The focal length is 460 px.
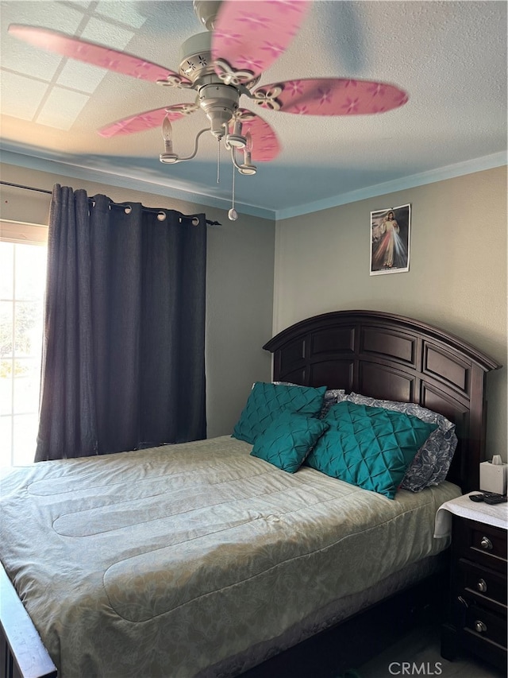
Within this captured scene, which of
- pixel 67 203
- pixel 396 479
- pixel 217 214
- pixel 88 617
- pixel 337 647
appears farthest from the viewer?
pixel 217 214

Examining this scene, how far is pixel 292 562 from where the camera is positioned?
5.65ft

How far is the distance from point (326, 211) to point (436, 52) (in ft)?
6.41

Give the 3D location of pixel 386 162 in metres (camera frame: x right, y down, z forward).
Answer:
(0.78, -1.04, 2.72)

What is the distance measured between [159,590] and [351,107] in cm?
167

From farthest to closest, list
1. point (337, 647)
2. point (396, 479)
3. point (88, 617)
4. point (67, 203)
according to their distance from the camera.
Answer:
point (67, 203)
point (396, 479)
point (337, 647)
point (88, 617)

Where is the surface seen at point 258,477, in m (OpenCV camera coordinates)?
(0.02, 0.73, 2.45)

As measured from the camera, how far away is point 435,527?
2211 mm

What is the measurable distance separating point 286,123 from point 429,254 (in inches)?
49.8

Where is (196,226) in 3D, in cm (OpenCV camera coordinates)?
(-42, -82, 339)

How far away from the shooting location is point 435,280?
2.87 m

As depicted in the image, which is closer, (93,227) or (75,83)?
(75,83)

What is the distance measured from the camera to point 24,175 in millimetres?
2771

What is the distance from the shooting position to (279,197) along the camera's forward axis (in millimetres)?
3527

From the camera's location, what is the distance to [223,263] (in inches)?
145

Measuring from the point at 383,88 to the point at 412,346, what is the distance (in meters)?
1.72

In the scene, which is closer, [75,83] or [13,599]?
[13,599]

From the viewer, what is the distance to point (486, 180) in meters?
2.62

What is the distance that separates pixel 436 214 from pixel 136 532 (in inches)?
96.2

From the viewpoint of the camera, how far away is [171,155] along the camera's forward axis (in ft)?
4.98

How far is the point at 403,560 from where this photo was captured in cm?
207

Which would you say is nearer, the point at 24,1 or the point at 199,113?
the point at 24,1

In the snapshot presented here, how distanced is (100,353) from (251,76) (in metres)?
2.10
